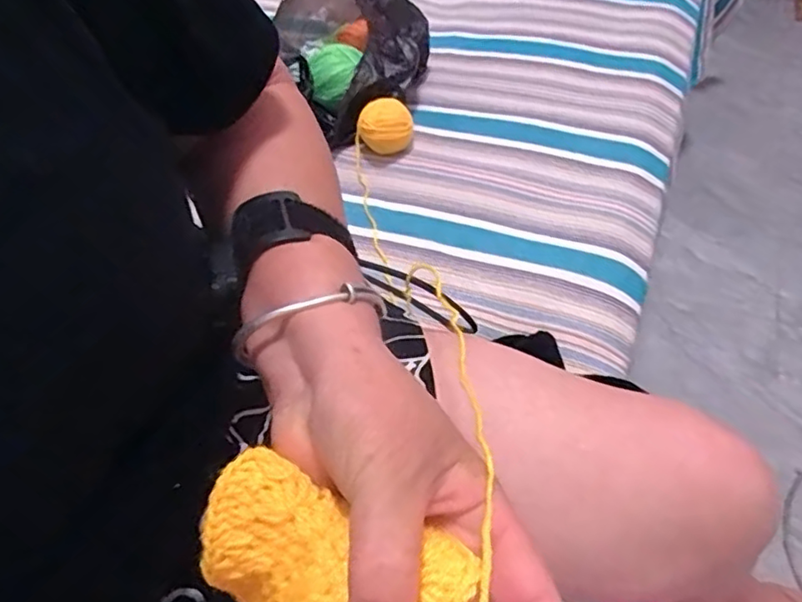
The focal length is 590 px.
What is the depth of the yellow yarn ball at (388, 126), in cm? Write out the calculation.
Edge pixels: (385, 97), (385, 156)
Physical size ≈ 6.5 cm
Size in pixels = 156 − 97 = 59 px
Distance = focal length × physical size ÷ size in pixels = 590 × 6.5 ÷ 59 = 65.0 cm
